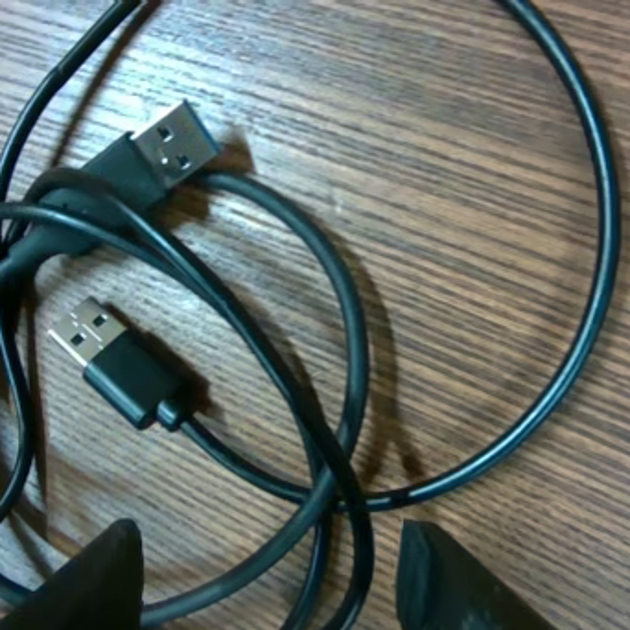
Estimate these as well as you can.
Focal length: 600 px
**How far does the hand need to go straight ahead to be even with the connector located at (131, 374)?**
3.2 cm

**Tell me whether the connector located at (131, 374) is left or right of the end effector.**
Left

